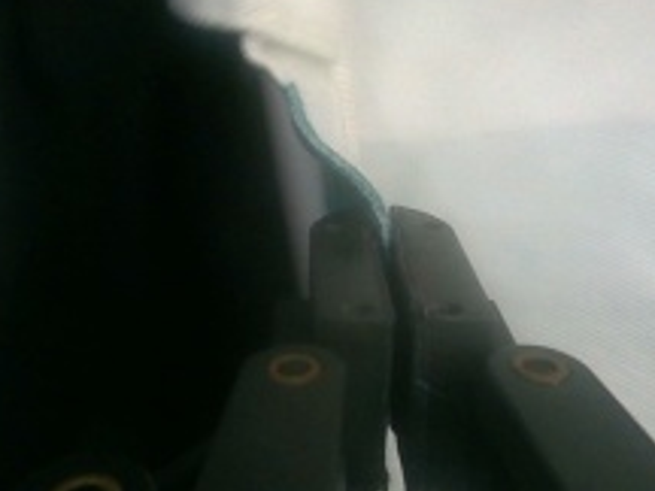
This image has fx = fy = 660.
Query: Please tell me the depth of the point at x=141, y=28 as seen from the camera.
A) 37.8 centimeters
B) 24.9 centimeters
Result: B
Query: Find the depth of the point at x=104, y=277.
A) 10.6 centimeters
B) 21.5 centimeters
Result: B
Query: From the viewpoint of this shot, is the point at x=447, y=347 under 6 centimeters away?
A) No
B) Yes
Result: A
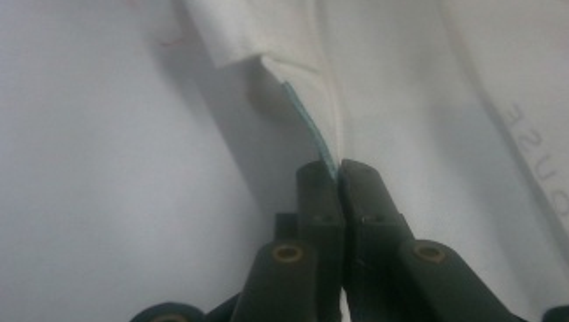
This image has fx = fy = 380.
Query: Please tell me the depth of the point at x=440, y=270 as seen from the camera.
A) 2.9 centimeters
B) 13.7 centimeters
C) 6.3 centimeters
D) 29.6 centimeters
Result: C
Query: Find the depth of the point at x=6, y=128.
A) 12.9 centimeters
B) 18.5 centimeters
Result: A
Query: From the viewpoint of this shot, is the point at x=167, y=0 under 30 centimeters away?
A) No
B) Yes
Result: B
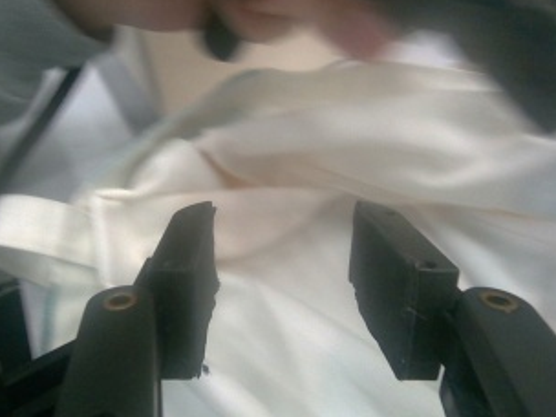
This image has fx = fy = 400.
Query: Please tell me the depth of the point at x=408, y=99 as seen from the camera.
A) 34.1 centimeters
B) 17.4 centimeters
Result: B
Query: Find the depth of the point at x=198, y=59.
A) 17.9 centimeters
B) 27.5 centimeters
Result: B
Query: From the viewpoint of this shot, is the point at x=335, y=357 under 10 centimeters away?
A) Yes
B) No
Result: B
